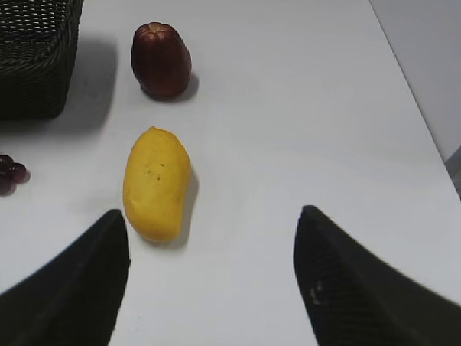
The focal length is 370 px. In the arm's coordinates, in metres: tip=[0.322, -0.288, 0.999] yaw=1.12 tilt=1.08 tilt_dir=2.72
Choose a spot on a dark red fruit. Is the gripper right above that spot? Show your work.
Dark red fruit: pixel (160, 59)
Where the gripper would land: below the picture
Error right in the picture ≈ -0.068 m
Error up in the picture ≈ 0.318 m
Picture right, in the arm's axes = (cos(yaw), sin(yaw)) = (cos(1.12), sin(1.12)) = (0.436, 0.900)
Picture up, in the arm's axes = (-sin(yaw), cos(yaw)) = (-0.900, 0.436)
Move = error right × picture right + error up × picture up = -0.068 × (0.436, 0.900) + 0.318 × (-0.900, 0.436) = (-0.316, 0.077) m
Goal = tip + move = (0.322, -0.288) + (-0.316, 0.077) = (0.006, -0.211) m
Length of the move = √((-0.316)² + 0.077²) = 0.325 m
Lined up (within 0.02 m)? 0.325 ≥ 0.02, so no
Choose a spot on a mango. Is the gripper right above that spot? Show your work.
Mango: pixel (156, 183)
Where the gripper would land: below the picture
Error right in the picture ≈ -0.062 m
Error up in the picture ≈ 0.143 m
Picture right, in the arm's axes = (cos(yaw), sin(yaw)) = (cos(1.12), sin(1.12)) = (0.436, 0.900)
Picture up, in the arm's axes = (-sin(yaw), cos(yaw)) = (-0.900, 0.436)
Move = error right × picture right + error up × picture up = -0.062 × (0.436, 0.900) + 0.143 × (-0.900, 0.436) = (-0.156, 0.007) m
Goal = tip + move = (0.322, -0.288) + (-0.156, 0.007) = (0.166, -0.281) m
Length of the move = √((-0.156)² + 0.007²) = 0.156 m
Lined up (within 0.02 m)? 0.156 ≥ 0.02, so no
